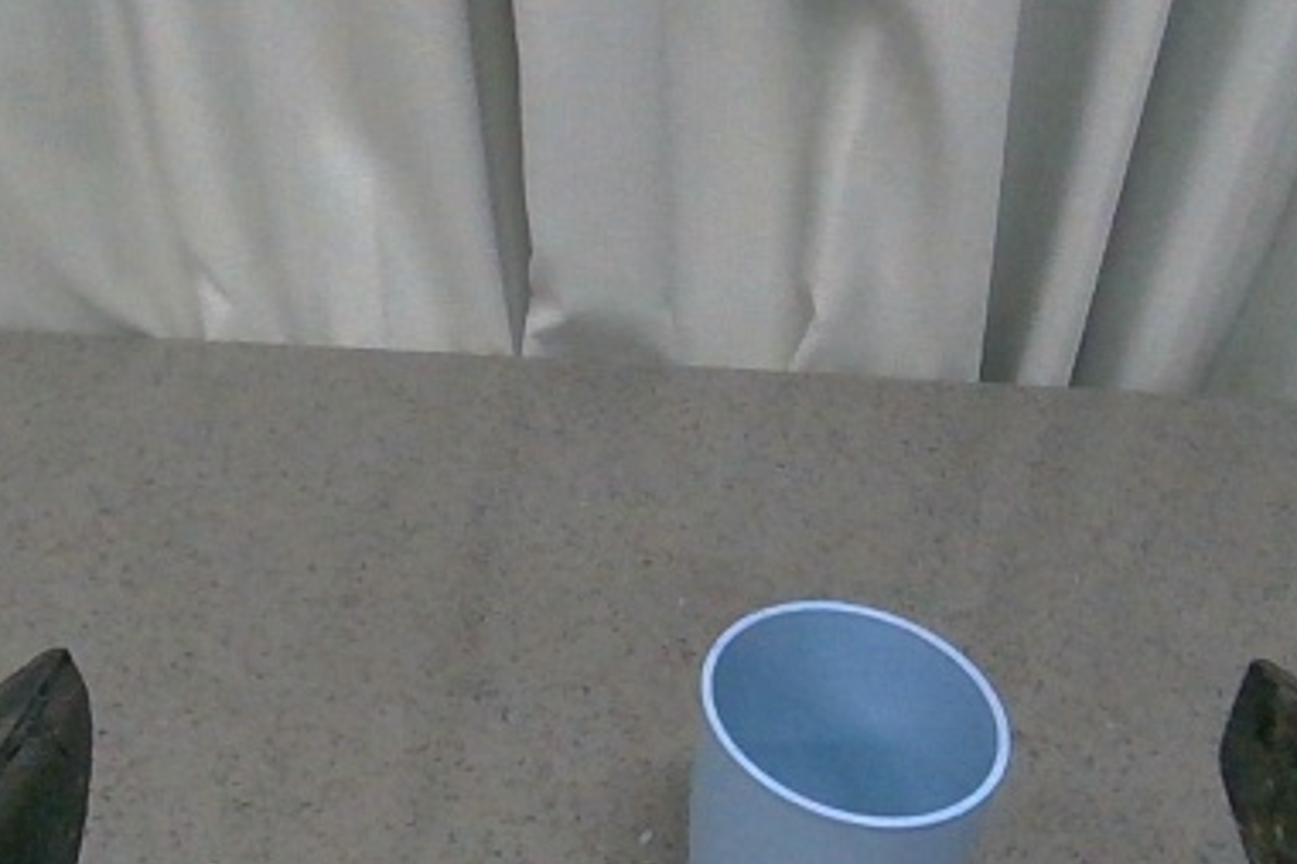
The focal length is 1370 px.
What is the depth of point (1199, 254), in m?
0.661
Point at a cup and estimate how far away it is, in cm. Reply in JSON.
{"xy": [854, 739], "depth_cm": 39.1}
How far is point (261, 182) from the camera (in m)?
0.634
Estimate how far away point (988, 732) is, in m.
0.347
